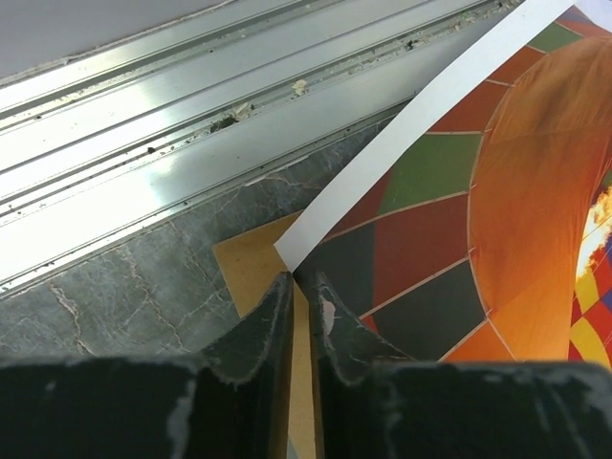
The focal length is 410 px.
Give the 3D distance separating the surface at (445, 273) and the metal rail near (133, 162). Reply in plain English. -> Straight line: 0.143 m.
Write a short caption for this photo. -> Gripper at the corner of a colorful print
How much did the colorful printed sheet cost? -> Can't tell from the photo.
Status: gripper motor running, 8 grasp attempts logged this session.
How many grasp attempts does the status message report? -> The status message reports 8 grasp attempts.
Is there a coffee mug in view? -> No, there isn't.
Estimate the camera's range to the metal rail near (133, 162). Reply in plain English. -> Roughly 0.172 m.
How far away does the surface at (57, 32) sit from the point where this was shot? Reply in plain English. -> Around 0.165 m.
